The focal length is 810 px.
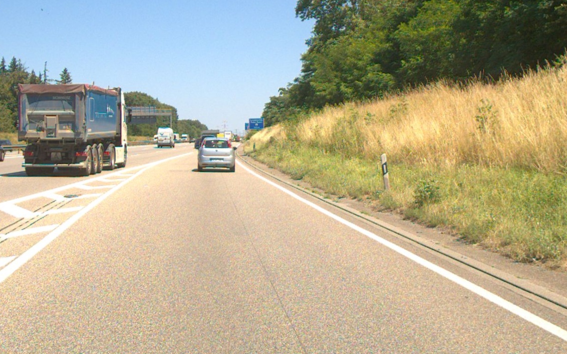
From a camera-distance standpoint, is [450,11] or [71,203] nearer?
[71,203]

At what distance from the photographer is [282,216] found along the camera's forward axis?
1495 centimetres

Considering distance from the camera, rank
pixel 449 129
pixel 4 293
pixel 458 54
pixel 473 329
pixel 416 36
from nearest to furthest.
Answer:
pixel 473 329 → pixel 4 293 → pixel 449 129 → pixel 458 54 → pixel 416 36

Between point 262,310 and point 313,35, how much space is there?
57.5m

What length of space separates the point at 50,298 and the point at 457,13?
29.9 metres

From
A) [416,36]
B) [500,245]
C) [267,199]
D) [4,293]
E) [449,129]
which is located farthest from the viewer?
[416,36]

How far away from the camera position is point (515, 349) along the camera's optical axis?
595 centimetres

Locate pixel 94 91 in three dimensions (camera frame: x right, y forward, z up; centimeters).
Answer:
(-736, 3086, 317)

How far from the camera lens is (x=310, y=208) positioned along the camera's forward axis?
16.5 meters

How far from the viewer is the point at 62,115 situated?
1106 inches

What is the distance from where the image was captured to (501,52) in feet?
101

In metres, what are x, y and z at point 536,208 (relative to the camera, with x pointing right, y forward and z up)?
(3.67, 12.10, -0.43)

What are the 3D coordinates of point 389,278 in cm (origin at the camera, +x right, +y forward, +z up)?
(112, 873, -102)

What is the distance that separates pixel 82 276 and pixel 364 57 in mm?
39859

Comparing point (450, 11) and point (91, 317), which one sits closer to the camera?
point (91, 317)

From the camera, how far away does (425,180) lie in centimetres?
1605

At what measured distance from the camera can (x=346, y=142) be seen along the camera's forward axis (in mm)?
30697

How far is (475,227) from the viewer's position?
12136 mm

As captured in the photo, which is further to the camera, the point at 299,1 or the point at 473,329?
the point at 299,1

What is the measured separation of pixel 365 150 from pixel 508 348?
21.5 m

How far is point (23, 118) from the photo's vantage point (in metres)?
28.0

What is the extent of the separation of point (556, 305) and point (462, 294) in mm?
844

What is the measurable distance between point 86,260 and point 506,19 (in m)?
25.0
